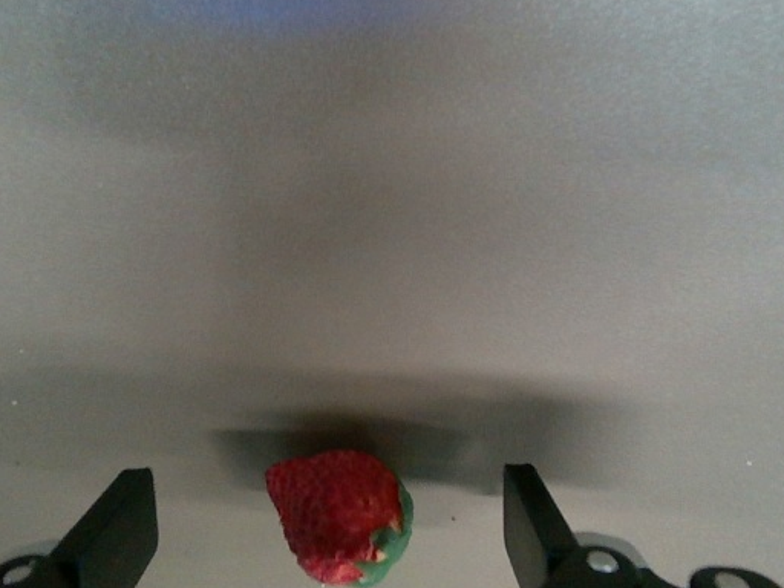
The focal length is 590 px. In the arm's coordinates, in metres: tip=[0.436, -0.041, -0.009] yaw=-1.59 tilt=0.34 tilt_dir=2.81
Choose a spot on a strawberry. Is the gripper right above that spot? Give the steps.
Strawberry: pixel (343, 507)
Going straight down, the gripper lands at: (330, 476)
Error right in the picture ~ 0.007 m
Error up in the picture ~ 0.011 m, ignoring height (the point only appears below the landing spot because of the viewpoint)
Picture right, in the arm's axes = (cos(yaw), sin(yaw)) = (cos(-1.59), sin(-1.59)) = (-0.019, -1.000)
Picture up, in the arm's axes = (-sin(yaw), cos(yaw)) = (1.000, -0.019)
Move = error right * picture right + error up * picture up = 0.007 * (-0.019, -1.000) + 0.011 * (1.000, -0.019) = (0.011, -0.007) m
New position = tip + move = (0.436, -0.041) + (0.011, -0.007) = (0.447, -0.048) m
Distance to move = sqrt(0.011**2 + (-0.007)**2) = 0.013 m
Lined up (within 0.02 m)? 0.013 < 0.02, so yes
